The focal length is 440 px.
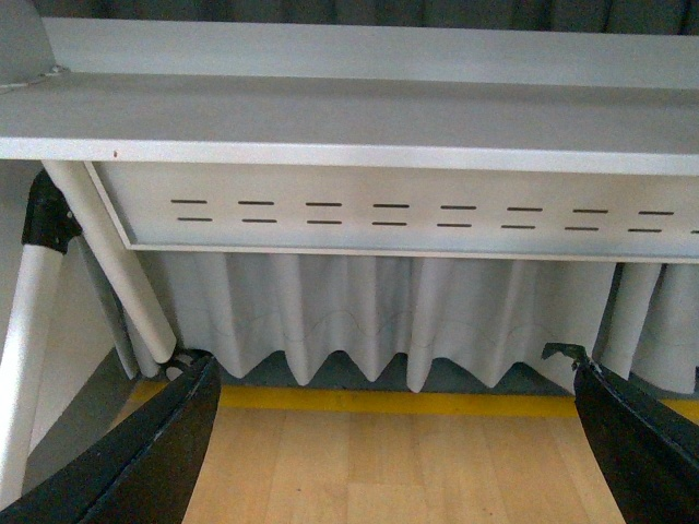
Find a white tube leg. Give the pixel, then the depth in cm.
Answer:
[108,262], 59.5 cm

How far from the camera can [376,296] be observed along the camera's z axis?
735 millimetres

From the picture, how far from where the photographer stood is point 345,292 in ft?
2.508

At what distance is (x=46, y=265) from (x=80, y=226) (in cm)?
7.4

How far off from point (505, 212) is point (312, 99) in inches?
11.53

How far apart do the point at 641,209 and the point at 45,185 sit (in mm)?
764

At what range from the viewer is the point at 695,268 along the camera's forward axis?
26.44 inches

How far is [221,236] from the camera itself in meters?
0.618

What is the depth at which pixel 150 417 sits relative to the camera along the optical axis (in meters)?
0.077

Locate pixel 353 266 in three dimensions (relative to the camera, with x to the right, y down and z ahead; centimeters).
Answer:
(0.7, -0.2, 71.6)

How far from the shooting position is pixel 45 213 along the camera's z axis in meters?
0.517

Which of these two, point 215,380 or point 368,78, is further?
point 368,78

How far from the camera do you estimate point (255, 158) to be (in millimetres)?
394

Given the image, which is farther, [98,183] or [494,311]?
[494,311]

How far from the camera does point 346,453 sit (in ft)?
2.395

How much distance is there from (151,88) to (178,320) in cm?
41.8

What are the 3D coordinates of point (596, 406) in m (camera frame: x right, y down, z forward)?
(0.051, 0.029, 0.089)

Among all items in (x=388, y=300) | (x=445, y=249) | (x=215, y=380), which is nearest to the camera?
(x=215, y=380)
